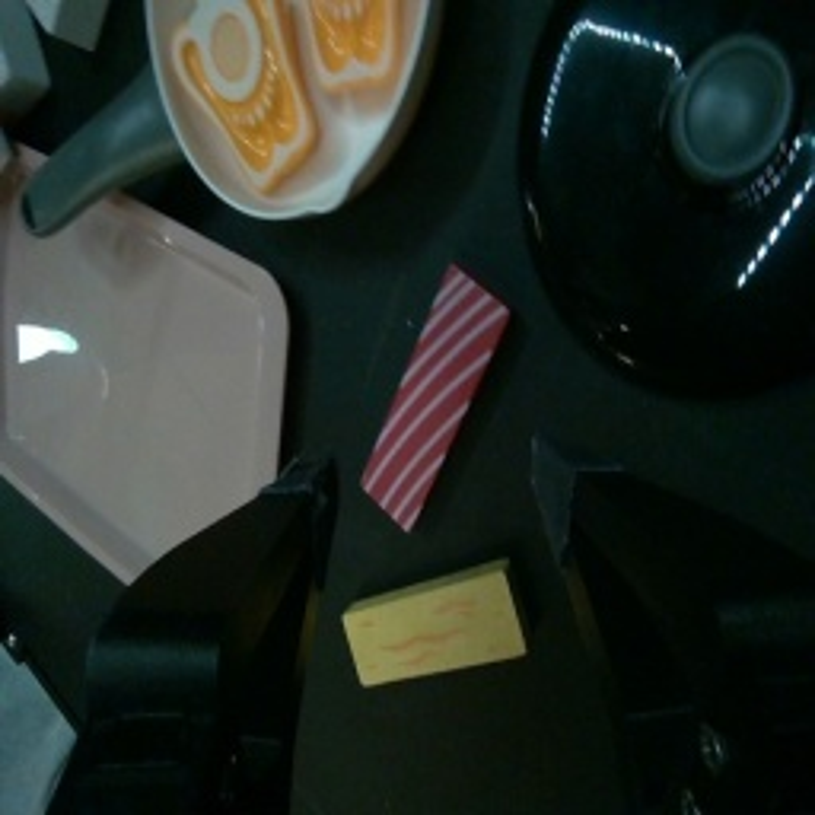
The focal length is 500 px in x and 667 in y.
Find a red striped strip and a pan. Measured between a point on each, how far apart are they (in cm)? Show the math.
Red striped strip: pixel (437, 389), depth ≈ 17.4 cm
Pan: pixel (288, 81), depth ≈ 17.0 cm
Gap in the image plane ≈ 9.4 cm
Depth gap = 17.4 - 17.0 = 0.4 cm
Total distance = √(gap in the image plane² + depth gap²) = √(9.4² + 0.4²) = 9.4 cm
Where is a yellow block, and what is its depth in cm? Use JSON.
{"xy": [437, 625], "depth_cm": 18.5}
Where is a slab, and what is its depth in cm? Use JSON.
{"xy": [128, 383], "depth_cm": 25.7}
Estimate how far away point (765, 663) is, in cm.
7.1
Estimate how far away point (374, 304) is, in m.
0.192
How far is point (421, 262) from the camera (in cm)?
18.2
